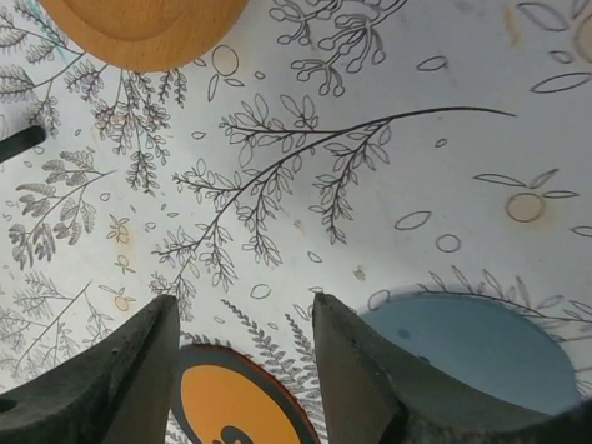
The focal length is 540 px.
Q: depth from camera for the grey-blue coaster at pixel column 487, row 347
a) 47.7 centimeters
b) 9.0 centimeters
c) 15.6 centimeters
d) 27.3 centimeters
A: c) 15.6 centimeters
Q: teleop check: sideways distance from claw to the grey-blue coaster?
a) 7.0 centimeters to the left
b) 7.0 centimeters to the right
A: b) 7.0 centimeters to the right
